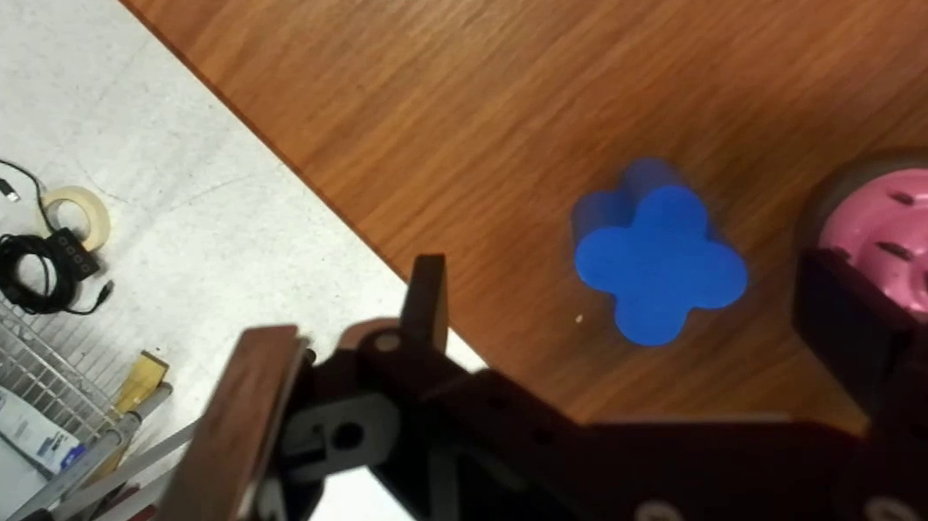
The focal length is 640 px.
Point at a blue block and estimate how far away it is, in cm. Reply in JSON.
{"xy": [654, 256], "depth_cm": 15.9}
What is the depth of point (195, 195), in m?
1.00
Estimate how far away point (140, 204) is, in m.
1.01
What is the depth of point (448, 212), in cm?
20.4
